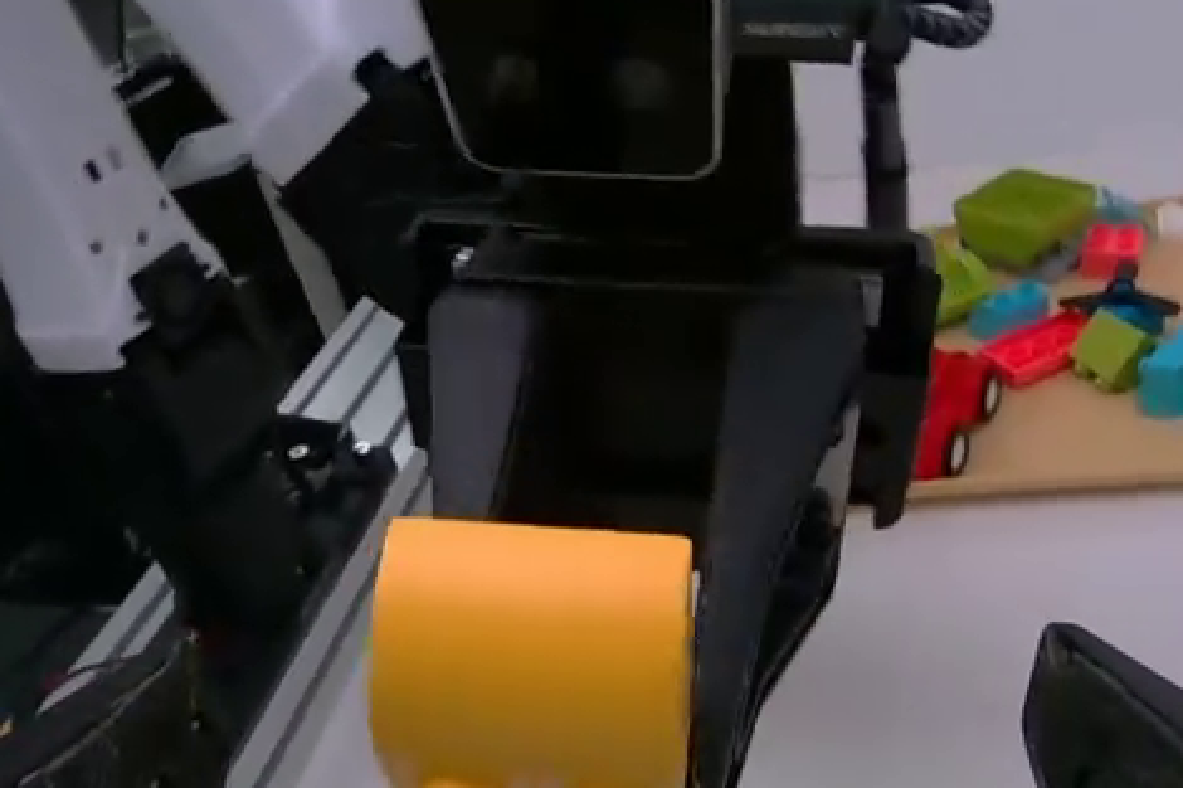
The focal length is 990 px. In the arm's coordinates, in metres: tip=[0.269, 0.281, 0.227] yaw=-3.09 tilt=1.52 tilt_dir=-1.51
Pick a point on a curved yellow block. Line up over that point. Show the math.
Curved yellow block: at (532, 648)
Going straight down, the gripper lands at: (624, 688)
Gap right in the picture: about -0.008 m
Gap up in the picture: about 0.002 m
Picture right, in the arm's axes = (cos(yaw), sin(yaw)) = (cos(-3.09), sin(-3.09)) = (-0.999, -0.052)
Picture up, in the arm's axes = (-sin(yaw), cos(yaw)) = (0.052, -0.999)
Move = gap right * picture right + gap up * picture up = -0.008 * (-0.999, -0.052) + 0.002 * (0.052, -0.999) = (0.008, -0.002) m
New position = tip + move = (0.269, 0.281) + (0.008, -0.002) = (0.277, 0.279) m
Distance to move = sqrt(0.008^2 + (-0.002)^2) = 0.008 m
Lined up to begin with (within 0.02 m)? 0.008 < 0.02, so yes
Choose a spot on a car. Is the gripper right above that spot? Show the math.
Car: at (962, 383)
Going straight down, the gripper lands at: (624, 688)
Gap right in the picture: about 0.127 m
Gap up in the picture: about 0.355 m
Picture right, in the arm's axes = (cos(yaw), sin(yaw)) = (cos(-3.09), sin(-3.09)) = (-0.999, -0.052)
Picture up, in the arm's axes = (-sin(yaw), cos(yaw)) = (0.052, -0.999)
Move = gap right * picture right + gap up * picture up = 0.127 * (-0.999, -0.052) + 0.355 * (0.052, -0.999) = (-0.108, -0.361) m
New position = tip + move = (0.269, 0.281) + (-0.108, -0.361) = (0.161, -0.080) m
Distance to move = sqrt((-0.108)^2 + (-0.361)^2) = 0.377 m
Lined up (within 0.02 m)? 0.377 >= 0.02, so no
